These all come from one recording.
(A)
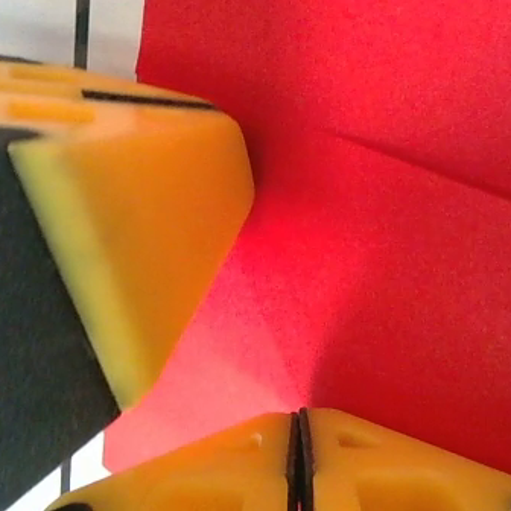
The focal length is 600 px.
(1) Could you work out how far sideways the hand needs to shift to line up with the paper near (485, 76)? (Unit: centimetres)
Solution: right 2.3 centimeters
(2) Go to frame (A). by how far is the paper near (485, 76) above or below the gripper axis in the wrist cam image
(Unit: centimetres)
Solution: up 5.5 centimeters
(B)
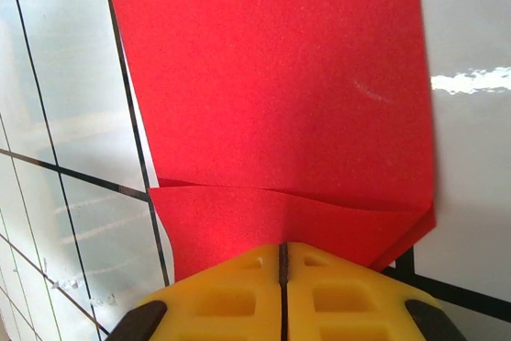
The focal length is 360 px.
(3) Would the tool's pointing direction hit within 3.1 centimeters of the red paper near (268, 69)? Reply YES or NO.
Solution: NO
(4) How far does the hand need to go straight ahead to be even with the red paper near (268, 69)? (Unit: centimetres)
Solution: about 1.4 centimeters
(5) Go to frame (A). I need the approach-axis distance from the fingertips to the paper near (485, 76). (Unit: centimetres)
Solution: about 0.6 centimeters
